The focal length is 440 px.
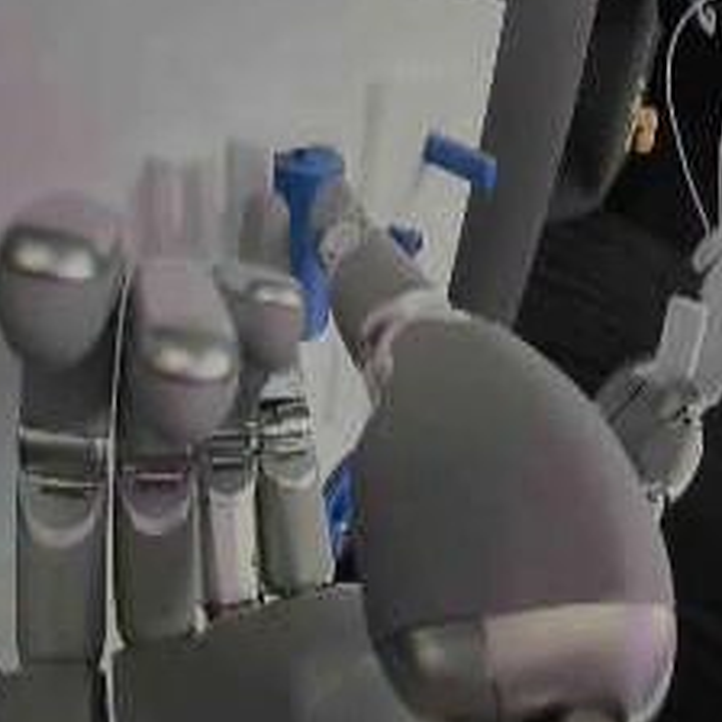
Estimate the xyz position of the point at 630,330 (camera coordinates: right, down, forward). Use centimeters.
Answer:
(111.2, -9.2, 159.9)

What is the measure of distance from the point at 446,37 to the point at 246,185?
148mm

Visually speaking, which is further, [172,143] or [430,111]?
[430,111]

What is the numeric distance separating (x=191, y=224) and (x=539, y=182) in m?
0.534

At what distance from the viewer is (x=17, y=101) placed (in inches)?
3.08

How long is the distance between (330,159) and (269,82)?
1.27 inches

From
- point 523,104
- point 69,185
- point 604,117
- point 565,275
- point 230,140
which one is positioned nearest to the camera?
point 69,185

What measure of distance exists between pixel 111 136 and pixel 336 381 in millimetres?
190

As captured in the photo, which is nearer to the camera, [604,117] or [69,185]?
[69,185]

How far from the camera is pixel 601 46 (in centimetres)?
100.1

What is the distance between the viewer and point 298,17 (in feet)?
0.450

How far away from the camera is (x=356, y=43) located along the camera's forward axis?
0.542ft

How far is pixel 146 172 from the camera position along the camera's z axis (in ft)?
0.385

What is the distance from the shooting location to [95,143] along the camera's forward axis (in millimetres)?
100

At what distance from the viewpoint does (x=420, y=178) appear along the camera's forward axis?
0.254 m

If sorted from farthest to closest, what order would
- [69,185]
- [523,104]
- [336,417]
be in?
[523,104] > [336,417] > [69,185]

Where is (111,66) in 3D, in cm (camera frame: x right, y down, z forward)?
(-6.7, -6.5, 9.4)

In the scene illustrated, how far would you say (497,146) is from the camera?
0.363 meters

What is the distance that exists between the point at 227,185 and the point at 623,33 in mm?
1332

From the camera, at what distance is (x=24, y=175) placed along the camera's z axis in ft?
0.286

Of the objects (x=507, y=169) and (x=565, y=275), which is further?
(x=565, y=275)

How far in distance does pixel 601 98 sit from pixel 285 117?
1.306 meters

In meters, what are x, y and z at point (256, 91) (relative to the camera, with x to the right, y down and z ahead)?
(-0.036, -0.076, 0.137)
